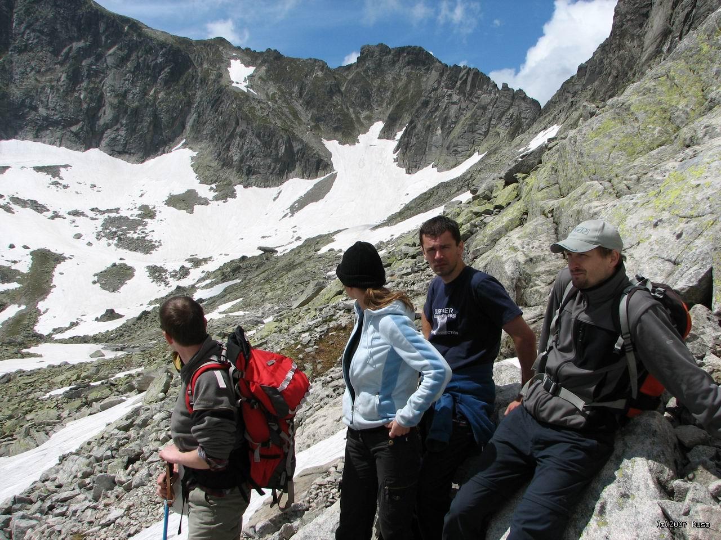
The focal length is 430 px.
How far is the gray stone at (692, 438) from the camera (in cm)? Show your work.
Endpoints: (676, 436), (710, 436)
True size ≈ 28.5 cm
Size in pixels = 710 − 676 = 34 px
Depth = focal length × true size / size in pixels = 430 × 28.5 / 34 = 360.4 cm
